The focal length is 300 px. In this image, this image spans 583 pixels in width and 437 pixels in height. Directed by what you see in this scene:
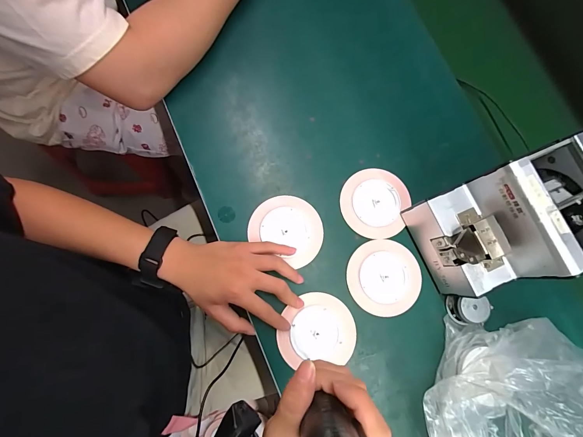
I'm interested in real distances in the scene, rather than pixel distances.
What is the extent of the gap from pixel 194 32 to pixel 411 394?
0.56 meters

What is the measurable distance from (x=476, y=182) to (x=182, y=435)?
95.9 cm

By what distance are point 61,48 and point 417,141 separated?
0.47 m

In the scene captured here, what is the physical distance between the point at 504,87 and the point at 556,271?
490 millimetres

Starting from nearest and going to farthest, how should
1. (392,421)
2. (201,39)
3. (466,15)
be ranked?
(392,421)
(201,39)
(466,15)

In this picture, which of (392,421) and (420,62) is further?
(420,62)

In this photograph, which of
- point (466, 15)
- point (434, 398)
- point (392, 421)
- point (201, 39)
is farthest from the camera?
point (466, 15)

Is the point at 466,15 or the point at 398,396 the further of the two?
the point at 466,15

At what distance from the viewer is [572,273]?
0.29 m

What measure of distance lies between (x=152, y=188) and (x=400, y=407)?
96.4 cm

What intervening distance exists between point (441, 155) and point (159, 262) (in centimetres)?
42.9

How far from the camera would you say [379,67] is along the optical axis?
0.49 m

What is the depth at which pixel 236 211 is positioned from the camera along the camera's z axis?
42.4 centimetres

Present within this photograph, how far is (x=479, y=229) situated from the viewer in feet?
1.09

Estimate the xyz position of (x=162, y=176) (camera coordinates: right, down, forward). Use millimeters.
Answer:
(-441, -143, 1032)

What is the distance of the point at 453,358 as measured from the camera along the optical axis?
386 millimetres

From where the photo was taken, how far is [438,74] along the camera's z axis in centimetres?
49.2

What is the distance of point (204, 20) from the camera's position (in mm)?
422

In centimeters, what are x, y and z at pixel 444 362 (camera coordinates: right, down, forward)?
(19.7, 18.5, 38.9)

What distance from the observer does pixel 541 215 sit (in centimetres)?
29.6

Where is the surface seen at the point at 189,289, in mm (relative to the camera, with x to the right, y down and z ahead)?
(-125, 87, 369)

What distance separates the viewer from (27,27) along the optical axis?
323 mm
